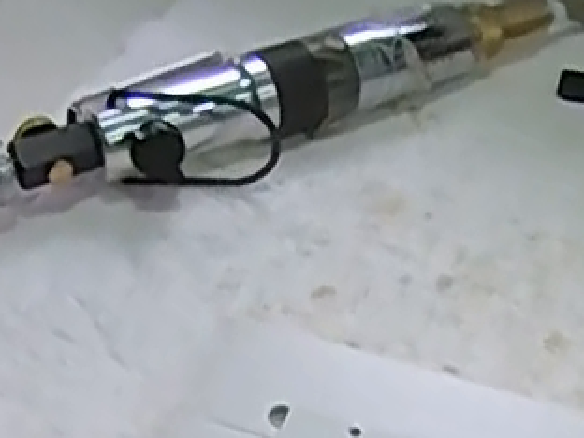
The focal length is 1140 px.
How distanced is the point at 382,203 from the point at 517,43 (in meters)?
0.12

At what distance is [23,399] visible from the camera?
33.4cm

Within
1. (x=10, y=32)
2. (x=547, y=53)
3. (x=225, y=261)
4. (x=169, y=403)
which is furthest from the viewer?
(x=10, y=32)

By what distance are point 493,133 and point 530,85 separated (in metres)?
0.04

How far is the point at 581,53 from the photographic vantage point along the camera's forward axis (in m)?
0.48

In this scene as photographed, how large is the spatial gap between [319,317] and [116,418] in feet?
0.24

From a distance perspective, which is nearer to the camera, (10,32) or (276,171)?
(276,171)

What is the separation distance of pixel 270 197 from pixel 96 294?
7.5 cm

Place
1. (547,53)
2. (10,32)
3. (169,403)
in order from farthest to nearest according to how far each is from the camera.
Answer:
(10,32) → (547,53) → (169,403)

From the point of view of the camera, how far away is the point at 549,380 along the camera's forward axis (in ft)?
1.14

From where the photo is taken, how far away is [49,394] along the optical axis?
33.7cm

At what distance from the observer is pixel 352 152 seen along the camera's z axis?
0.43m

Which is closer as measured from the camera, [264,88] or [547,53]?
[264,88]

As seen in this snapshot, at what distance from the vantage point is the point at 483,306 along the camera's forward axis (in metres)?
0.37

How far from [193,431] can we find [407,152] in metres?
0.16

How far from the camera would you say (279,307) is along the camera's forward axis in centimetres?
36.3

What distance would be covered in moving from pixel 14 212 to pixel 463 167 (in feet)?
0.54

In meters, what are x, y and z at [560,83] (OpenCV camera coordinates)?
(0.109, -0.055, 0.467)

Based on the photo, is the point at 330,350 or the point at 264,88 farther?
the point at 264,88

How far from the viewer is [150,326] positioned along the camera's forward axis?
1.177 ft

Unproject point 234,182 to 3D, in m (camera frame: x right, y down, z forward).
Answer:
(-0.020, -0.013, 0.408)

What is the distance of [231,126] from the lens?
0.41 metres

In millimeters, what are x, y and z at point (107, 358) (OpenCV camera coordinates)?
(-57, 43, 348)
